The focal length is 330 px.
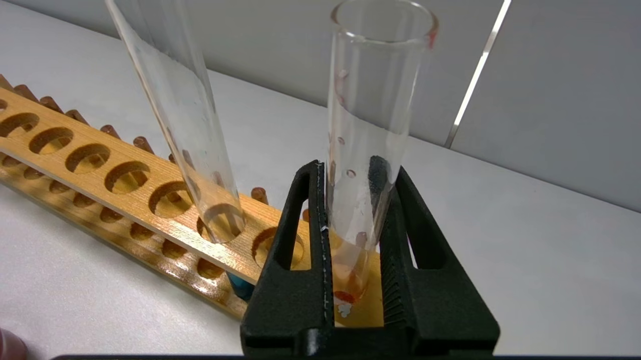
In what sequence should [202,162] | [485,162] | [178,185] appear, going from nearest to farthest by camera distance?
[202,162] < [178,185] < [485,162]

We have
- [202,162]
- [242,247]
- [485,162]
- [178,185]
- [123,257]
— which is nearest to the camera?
[202,162]

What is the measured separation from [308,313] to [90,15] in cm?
52.3

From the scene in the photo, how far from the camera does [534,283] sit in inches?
8.96

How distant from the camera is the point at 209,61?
38.4cm

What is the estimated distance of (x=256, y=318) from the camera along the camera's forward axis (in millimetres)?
79

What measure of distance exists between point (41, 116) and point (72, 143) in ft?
0.125

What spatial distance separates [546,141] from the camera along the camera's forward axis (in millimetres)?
262

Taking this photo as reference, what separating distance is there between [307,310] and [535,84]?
0.805 ft

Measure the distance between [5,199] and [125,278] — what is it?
0.139 meters

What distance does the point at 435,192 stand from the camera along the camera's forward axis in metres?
0.279

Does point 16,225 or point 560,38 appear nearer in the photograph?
point 560,38

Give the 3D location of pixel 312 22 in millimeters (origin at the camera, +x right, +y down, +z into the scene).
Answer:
(-9, -142, 285)

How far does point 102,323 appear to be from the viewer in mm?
203

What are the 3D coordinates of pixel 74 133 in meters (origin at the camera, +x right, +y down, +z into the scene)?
(-0.144, -0.029, 0.187)

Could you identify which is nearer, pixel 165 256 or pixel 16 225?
pixel 165 256

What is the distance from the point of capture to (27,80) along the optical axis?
1.223 feet

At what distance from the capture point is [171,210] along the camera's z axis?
162 mm

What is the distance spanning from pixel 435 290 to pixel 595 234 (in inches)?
9.93

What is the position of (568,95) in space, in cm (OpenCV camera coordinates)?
(17.6, -6.4, 23.1)

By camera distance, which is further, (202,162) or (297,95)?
(297,95)

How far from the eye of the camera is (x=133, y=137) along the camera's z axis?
0.317 metres

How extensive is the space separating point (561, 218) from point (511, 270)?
0.074 metres
